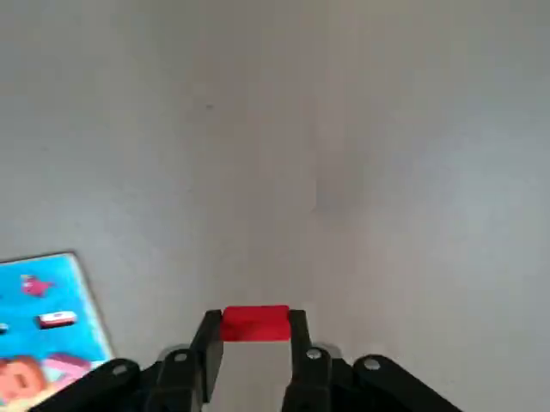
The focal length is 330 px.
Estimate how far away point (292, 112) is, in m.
0.221
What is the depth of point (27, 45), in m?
0.217
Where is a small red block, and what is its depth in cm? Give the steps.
Position in the image: (245, 324)
Endpoints: (255, 306), (255, 341)
Apparent size = 341 - 306 = 35 px
Real size ≈ 1.5 cm
Distance from the camera = focal length × real size / apparent size = 330 × 1.5 / 35 = 14.1 cm
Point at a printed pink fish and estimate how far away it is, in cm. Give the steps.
Position in the image: (33, 287)
Endpoints: (22, 281), (46, 291)
Apparent size = √((46 - 22)² + (291 - 281)²) = 26 px
Real size ≈ 2.0 cm
Distance from the camera = focal length × real size / apparent size = 330 × 2.0 / 26 = 25.4 cm
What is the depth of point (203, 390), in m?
0.113
